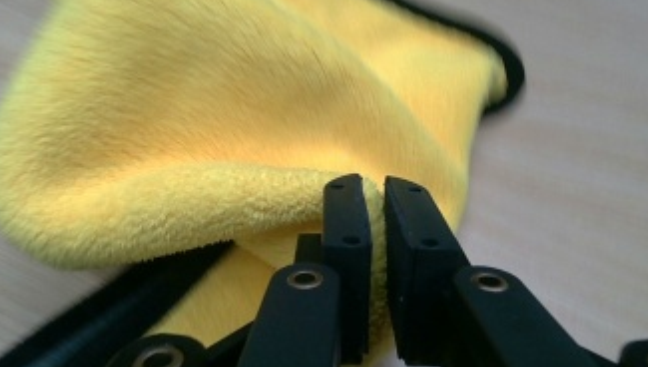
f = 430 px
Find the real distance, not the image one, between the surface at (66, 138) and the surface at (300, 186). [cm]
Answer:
Estimated: 6.1 cm.
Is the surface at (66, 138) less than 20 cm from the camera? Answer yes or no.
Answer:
yes
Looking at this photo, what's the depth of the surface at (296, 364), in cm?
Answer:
About 5.3 cm.
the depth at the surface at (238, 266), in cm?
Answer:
Close to 13.7 cm.
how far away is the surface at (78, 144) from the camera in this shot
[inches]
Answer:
Depth: 4.6 in.
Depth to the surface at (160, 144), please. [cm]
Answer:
It's about 13.6 cm away.
